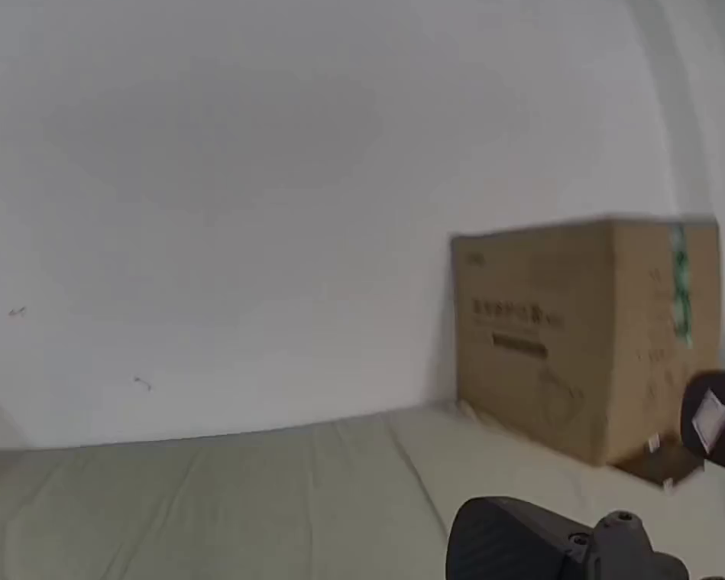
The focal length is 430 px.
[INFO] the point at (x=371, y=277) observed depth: 124.0 cm
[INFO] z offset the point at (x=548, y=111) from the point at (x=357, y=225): 22.1 cm
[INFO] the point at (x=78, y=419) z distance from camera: 94.3 cm
